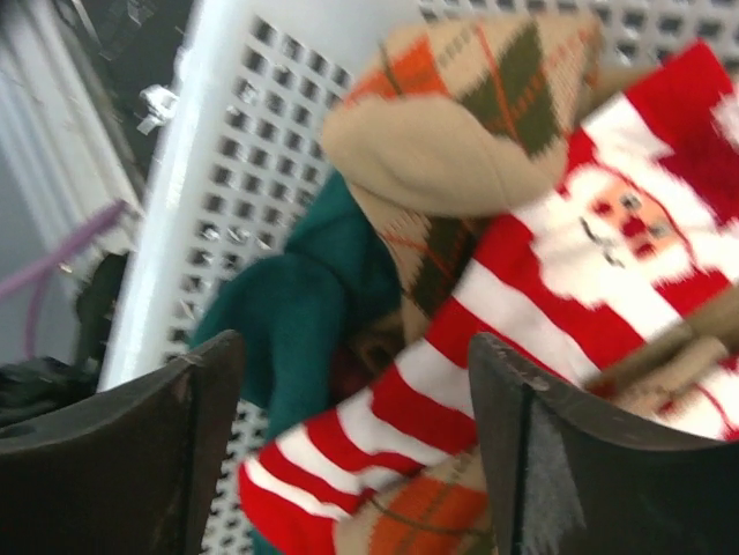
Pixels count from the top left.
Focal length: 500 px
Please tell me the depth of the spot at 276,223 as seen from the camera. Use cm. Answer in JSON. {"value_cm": 20.8}
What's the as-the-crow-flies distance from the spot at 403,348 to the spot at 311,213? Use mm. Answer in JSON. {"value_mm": 60}
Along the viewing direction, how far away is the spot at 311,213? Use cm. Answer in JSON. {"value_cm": 18.2}
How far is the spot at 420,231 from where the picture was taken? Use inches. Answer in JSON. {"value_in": 6.5}
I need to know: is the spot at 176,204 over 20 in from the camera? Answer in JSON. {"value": false}
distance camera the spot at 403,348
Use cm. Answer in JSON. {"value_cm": 18.5}
